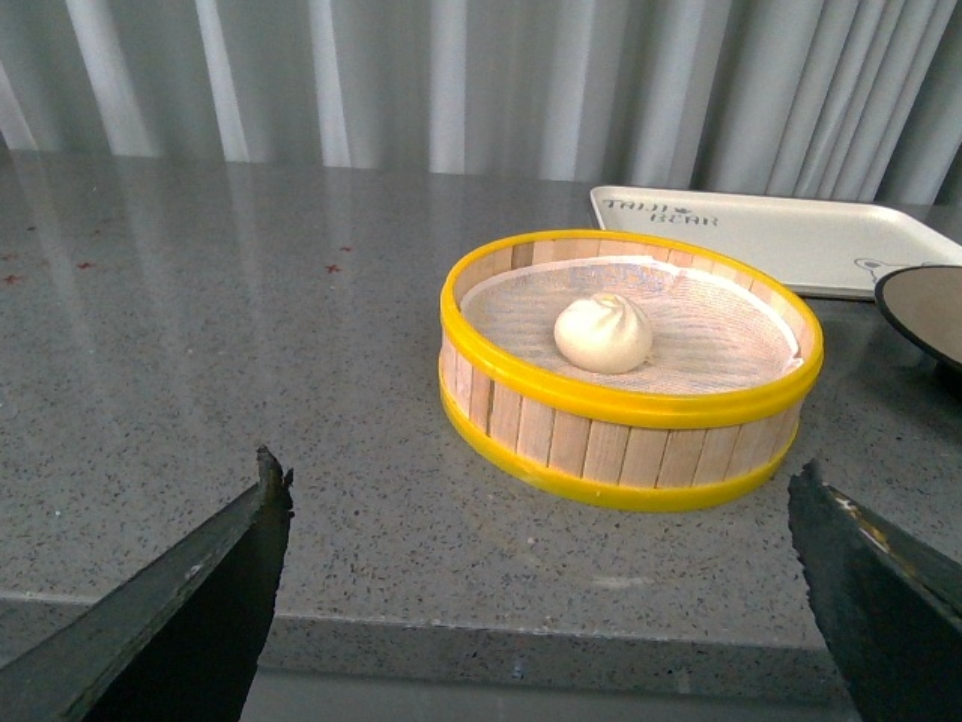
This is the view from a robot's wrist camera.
1. How much jaw opening does the cream-white bun require?
A. 167 mm B. 57 mm C. 33 mm D. 97 mm
B
2. Say the depth of the steamer basket.
A. 199 mm B. 283 mm
B
3. I'd like the distance from the camera to the cream-white bun.
A. 343 mm B. 673 mm
A
4. Tell me how far it is between the steamer basket located at [589, 442] and the cream-white bun located at [603, 331].
A. 85 mm B. 19 mm C. 9 mm D. 40 mm
A
